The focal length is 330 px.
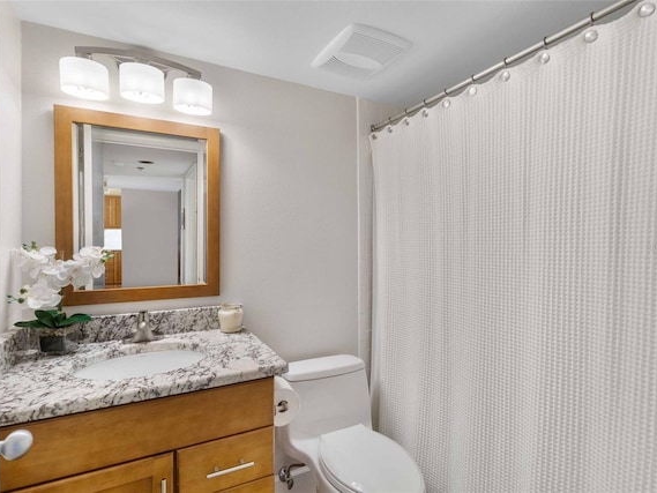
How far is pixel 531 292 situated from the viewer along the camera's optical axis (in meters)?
1.19

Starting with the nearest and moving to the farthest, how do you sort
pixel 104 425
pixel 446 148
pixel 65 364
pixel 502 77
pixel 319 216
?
pixel 104 425, pixel 65 364, pixel 502 77, pixel 446 148, pixel 319 216

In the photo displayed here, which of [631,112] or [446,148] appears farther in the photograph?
[446,148]

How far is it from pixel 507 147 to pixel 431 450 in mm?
1362

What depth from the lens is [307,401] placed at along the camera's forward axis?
1.56m

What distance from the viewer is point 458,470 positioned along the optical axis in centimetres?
142

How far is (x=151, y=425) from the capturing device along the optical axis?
92cm

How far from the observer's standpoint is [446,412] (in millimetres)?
1490

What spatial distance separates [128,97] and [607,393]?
196 cm

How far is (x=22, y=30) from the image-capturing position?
47.7 inches

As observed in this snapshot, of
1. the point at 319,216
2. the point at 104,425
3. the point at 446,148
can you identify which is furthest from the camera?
the point at 319,216

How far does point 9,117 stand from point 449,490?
2.25m

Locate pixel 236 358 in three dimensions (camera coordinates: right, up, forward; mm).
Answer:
(-324, -391, 1140)

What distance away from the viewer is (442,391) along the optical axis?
151 centimetres

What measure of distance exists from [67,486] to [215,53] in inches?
64.0

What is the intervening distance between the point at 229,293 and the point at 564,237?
1.37 metres

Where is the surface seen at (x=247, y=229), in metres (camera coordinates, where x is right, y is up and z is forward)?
(-0.41, 0.09, 1.63)

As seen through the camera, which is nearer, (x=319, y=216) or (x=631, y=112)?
(x=631, y=112)

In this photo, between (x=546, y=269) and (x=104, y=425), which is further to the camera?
(x=546, y=269)

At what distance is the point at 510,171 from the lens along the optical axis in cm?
126

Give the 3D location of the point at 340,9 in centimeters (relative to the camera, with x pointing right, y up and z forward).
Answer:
(4, 86, 120)

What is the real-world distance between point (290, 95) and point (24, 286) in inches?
56.7

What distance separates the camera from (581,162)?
1.07 meters
